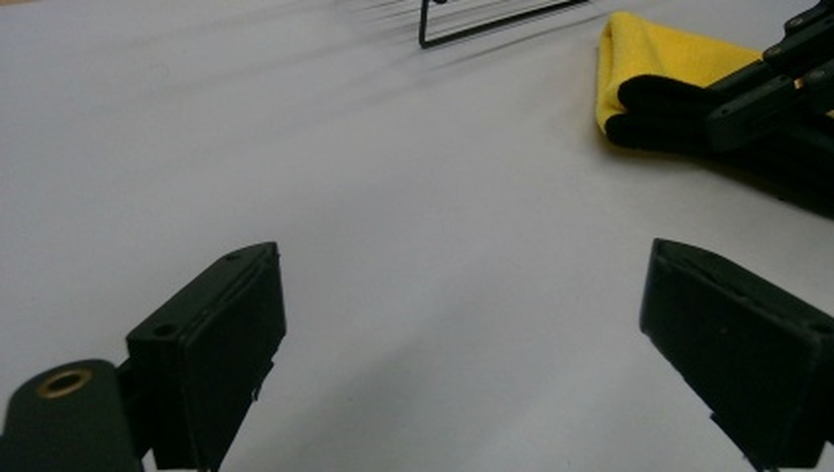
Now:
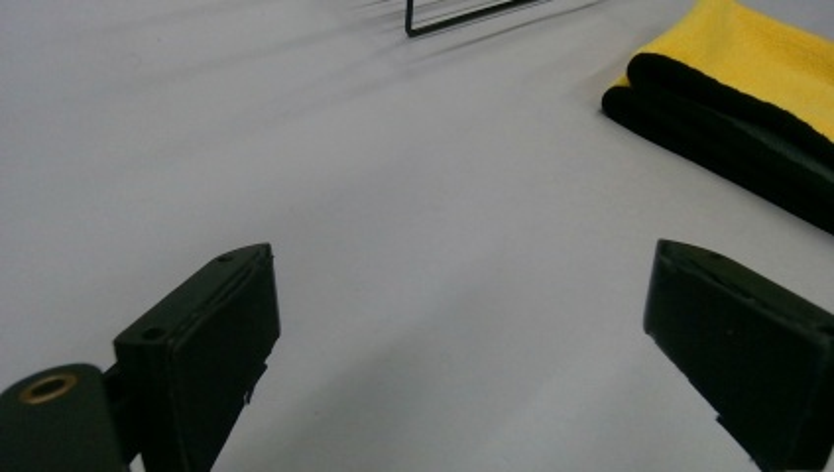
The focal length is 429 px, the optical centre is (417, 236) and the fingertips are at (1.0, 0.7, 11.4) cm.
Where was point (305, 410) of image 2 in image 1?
[313, 410]
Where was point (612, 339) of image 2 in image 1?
[610, 341]
